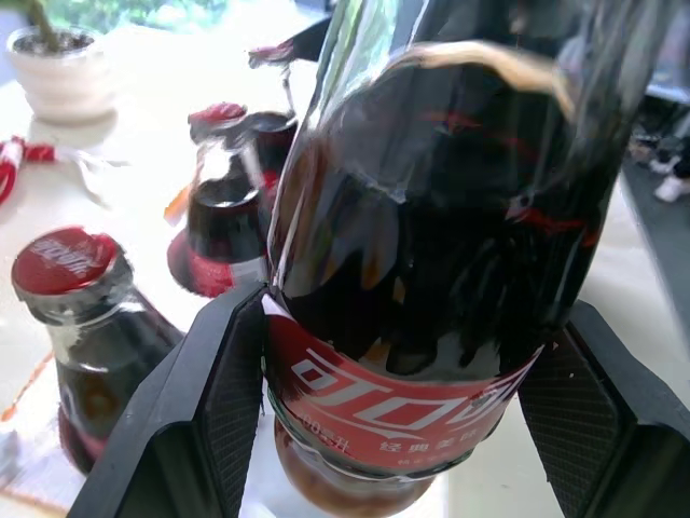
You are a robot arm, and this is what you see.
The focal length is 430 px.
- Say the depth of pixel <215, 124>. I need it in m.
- 0.185 m.
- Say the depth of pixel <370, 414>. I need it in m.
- 0.071 m.
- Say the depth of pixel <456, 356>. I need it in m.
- 0.065 m.
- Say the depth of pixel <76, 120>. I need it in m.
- 0.490 m.
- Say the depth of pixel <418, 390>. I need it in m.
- 0.066 m.
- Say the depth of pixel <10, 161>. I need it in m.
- 0.415 m.
